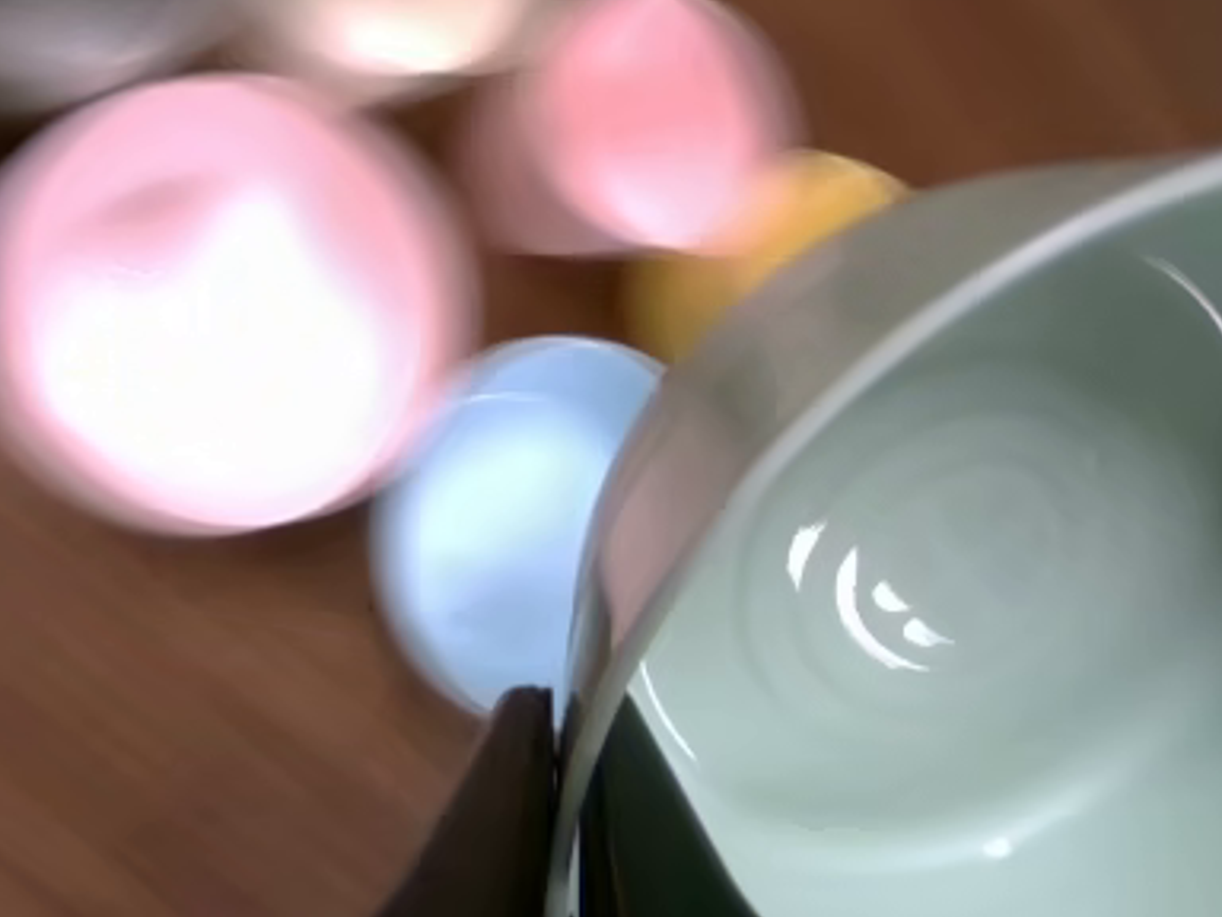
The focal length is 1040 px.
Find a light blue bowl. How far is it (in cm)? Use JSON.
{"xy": [485, 514], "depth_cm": 34.9}
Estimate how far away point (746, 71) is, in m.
0.32
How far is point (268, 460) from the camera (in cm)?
31.4
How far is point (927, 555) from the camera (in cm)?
11.6
